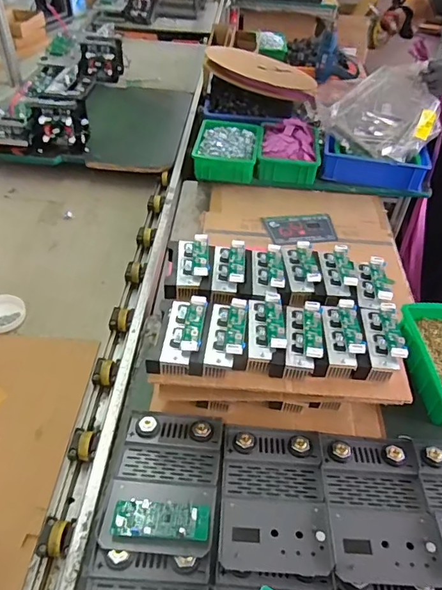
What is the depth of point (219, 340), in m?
0.698
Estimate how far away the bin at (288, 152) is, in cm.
138.1
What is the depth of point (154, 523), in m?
0.615
